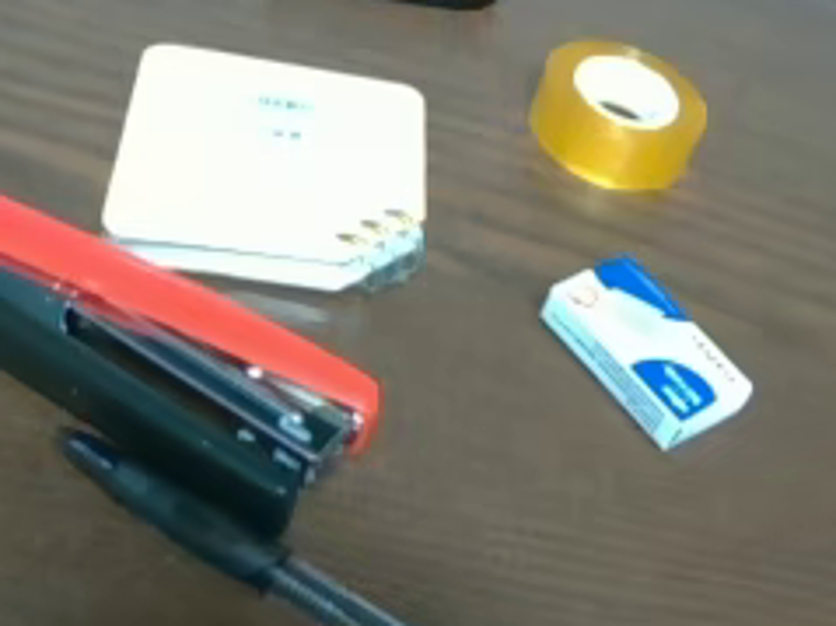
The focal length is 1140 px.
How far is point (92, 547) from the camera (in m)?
0.23
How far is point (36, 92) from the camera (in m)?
0.31
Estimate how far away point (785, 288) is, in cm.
35.7
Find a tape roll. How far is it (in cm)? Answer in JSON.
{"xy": [620, 113], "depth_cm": 35.7}
